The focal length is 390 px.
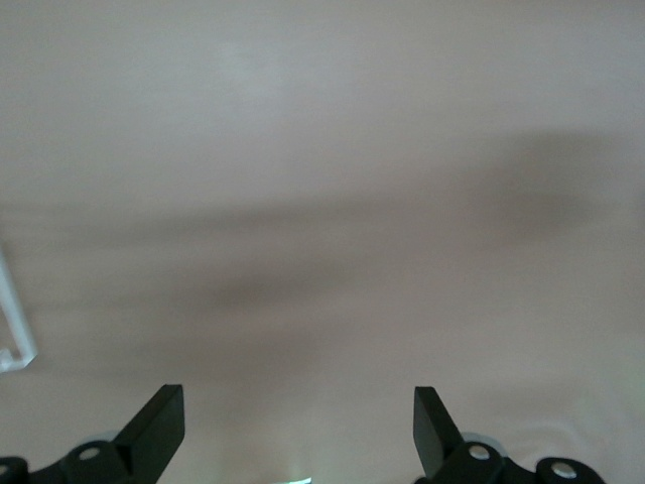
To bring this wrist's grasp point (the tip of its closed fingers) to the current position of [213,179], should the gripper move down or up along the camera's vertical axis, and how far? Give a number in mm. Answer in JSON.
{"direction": "up", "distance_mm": 149}

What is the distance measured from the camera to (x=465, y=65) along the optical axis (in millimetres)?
527

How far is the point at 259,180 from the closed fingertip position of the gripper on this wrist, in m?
0.40

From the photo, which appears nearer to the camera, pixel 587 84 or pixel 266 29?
pixel 266 29

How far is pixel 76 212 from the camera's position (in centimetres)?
49.2

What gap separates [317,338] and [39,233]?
1.313 feet

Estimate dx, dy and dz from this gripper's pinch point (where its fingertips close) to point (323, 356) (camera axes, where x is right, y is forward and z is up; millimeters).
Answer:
(6, 448, -110)

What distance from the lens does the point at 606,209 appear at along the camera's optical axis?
630 mm

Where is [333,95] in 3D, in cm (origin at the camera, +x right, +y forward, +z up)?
(1.0, 50.8, 19.7)

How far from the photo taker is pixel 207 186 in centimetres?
51.1

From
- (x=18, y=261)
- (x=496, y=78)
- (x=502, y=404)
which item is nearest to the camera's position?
(x=18, y=261)

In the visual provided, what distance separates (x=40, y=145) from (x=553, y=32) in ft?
2.25

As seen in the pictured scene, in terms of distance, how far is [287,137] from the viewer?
0.51 meters

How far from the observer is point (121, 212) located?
19.74 inches

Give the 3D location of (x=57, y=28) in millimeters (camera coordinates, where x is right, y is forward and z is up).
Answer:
(-302, 437, 245)

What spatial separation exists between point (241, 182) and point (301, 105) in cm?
12.7

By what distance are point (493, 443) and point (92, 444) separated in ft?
2.56

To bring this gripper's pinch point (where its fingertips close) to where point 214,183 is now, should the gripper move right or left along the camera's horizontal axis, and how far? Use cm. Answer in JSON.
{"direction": "left", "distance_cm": 13.6}

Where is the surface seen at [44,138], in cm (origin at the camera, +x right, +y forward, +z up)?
(-33.6, 46.3, 12.9)

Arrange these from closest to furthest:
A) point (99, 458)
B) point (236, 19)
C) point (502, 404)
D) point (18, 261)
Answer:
point (99, 458) → point (236, 19) → point (18, 261) → point (502, 404)

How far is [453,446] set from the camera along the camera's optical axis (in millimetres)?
113

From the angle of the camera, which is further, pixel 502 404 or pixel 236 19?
pixel 502 404

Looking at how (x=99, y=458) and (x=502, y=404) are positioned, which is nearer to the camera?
(x=99, y=458)

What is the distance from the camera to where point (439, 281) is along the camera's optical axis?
2.009 ft

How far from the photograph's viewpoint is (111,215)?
50.0cm

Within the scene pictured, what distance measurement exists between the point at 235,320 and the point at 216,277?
7.1 cm

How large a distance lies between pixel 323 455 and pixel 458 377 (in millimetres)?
268
